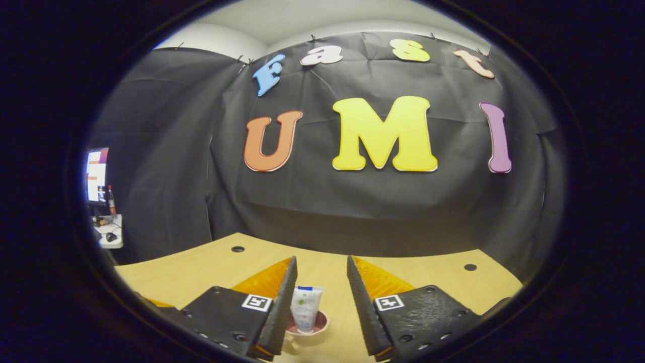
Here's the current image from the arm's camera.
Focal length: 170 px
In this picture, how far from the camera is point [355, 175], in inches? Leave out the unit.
19.9

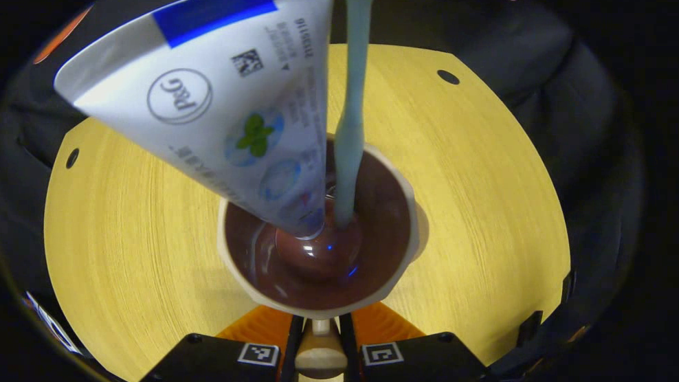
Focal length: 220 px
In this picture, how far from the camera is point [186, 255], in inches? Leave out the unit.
8.7

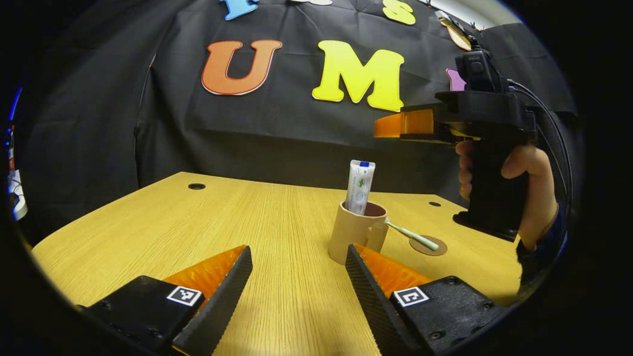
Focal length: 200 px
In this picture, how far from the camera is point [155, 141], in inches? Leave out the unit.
20.9

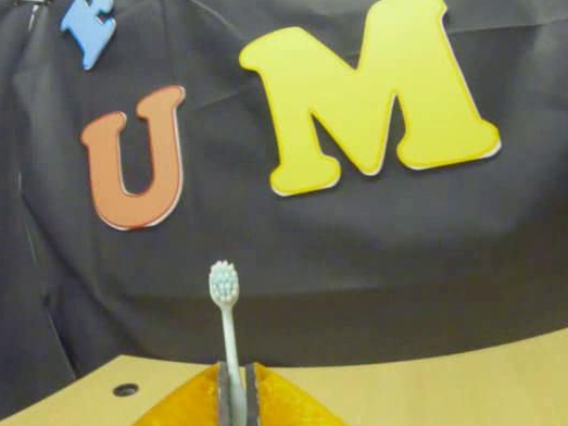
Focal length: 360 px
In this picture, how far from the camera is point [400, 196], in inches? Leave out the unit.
18.0

